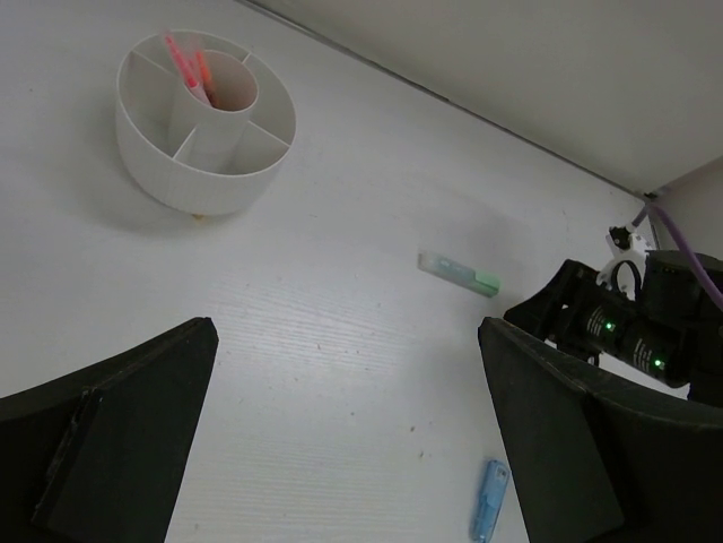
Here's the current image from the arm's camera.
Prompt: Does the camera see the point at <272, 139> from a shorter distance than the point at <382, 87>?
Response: Yes

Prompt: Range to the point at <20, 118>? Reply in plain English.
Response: Depth: 384 millimetres.

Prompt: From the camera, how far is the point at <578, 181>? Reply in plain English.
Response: 795 millimetres or so.

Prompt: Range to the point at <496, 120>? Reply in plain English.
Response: 750 millimetres.

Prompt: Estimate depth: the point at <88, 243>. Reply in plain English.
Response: Around 376 millimetres.

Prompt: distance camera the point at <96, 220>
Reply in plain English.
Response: About 385 millimetres from the camera.

